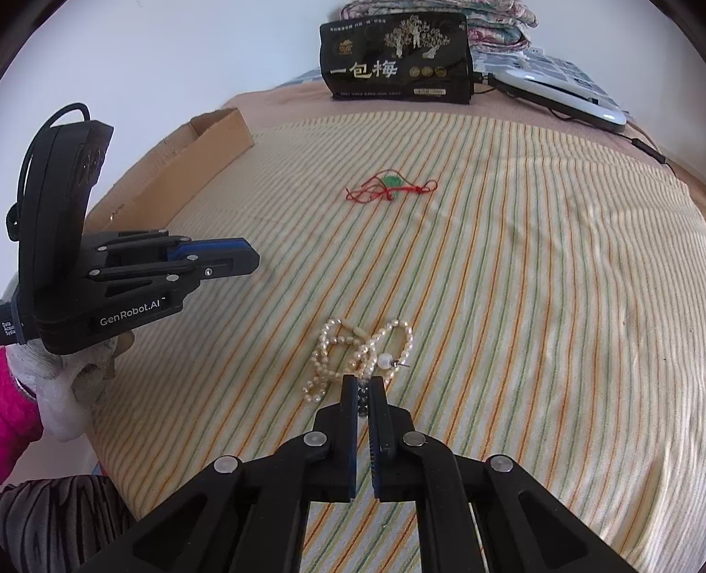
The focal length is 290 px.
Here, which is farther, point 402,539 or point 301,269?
point 301,269

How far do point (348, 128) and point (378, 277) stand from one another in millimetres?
235

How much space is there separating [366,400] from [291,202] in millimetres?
187

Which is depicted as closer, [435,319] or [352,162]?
[435,319]

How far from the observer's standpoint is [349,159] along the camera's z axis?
0.266 m

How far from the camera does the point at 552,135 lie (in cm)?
23.7

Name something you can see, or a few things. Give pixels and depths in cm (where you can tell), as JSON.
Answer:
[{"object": "pearl necklace", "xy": [360, 355]}, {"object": "striped bed cover", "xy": [517, 288], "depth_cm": 14.8}]

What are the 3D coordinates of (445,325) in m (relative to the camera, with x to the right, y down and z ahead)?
(0.050, 0.020, 0.146)

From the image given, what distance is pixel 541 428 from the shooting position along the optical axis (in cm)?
10.2

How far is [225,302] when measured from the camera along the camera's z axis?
0.191 metres

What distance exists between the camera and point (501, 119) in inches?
11.17

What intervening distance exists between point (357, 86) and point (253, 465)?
0.487 m

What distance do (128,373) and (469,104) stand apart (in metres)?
0.510

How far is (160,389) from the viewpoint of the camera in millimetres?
161

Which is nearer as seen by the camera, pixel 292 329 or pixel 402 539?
pixel 402 539

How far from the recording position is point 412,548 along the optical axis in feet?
0.273

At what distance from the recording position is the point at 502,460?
0.196 ft

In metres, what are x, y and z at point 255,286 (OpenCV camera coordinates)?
(-0.069, -0.001, 0.193)
